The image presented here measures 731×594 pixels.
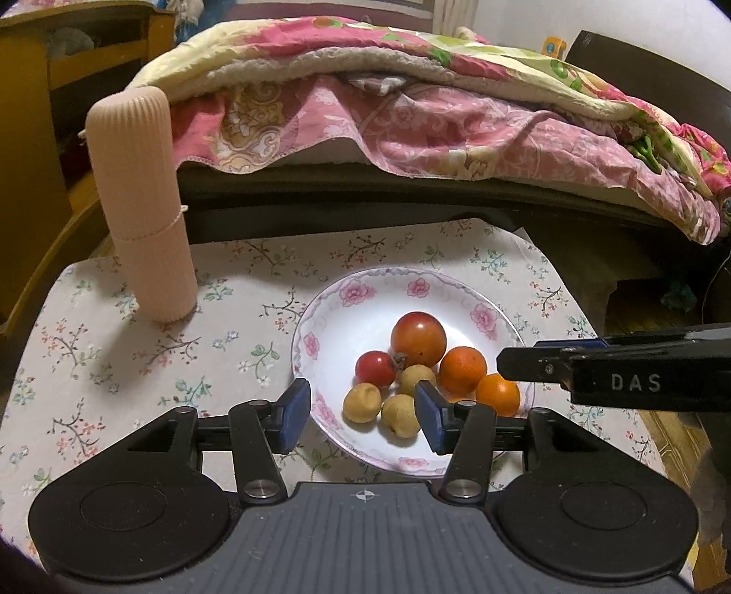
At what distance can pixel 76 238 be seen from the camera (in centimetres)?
57.2

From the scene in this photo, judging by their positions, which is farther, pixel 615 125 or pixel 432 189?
pixel 615 125

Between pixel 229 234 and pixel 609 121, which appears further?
pixel 609 121

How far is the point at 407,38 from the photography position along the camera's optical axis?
1.004ft

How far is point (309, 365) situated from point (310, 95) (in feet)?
0.776

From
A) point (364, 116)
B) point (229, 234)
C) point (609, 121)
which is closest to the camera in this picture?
point (364, 116)

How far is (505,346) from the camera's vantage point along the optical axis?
0.272m

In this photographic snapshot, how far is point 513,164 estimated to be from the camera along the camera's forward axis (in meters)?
0.359

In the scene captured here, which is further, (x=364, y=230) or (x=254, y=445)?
(x=364, y=230)

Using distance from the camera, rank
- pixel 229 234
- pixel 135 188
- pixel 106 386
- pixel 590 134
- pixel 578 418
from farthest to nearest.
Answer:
1. pixel 590 134
2. pixel 229 234
3. pixel 578 418
4. pixel 106 386
5. pixel 135 188

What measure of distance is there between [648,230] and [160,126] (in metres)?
0.841

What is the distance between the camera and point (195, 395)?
0.228 metres

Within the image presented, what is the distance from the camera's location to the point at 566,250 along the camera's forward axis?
1.648 ft

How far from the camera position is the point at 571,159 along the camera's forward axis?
37.4 centimetres

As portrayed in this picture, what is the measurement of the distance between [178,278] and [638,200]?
0.714m

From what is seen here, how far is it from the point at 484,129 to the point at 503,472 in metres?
0.348

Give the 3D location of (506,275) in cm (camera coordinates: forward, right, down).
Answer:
(37.4, 16.5, -3.9)

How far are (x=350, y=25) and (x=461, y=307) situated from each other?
383 mm

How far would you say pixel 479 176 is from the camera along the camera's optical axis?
0.337 metres

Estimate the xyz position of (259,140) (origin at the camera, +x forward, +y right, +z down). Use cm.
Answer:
(27.8, -9.7, -15.6)

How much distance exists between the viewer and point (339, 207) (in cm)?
34.8

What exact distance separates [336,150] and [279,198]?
0.074 meters

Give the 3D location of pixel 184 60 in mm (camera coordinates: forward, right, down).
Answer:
(246, -186, -258)
